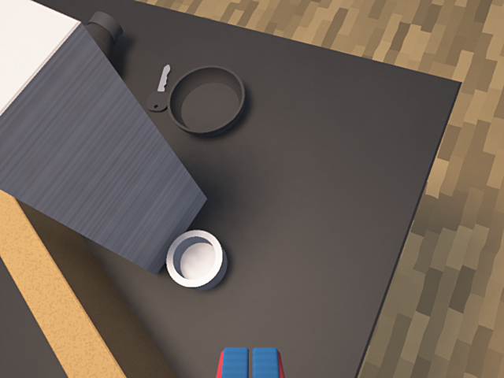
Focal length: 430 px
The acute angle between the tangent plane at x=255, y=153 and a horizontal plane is 0 deg.
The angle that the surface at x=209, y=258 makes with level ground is 0 deg.
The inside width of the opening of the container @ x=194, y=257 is 3.3 cm.
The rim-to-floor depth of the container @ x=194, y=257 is 1.6 cm.
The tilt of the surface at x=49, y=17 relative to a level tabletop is 0 deg.
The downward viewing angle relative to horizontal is 65 deg.
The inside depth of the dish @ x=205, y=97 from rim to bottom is 1.5 cm.
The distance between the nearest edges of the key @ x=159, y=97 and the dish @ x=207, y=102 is 0.9 cm.
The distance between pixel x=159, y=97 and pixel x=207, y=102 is 4.8 cm.
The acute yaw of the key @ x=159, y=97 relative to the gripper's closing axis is 81 deg.
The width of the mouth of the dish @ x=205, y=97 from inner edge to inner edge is 6.5 cm.
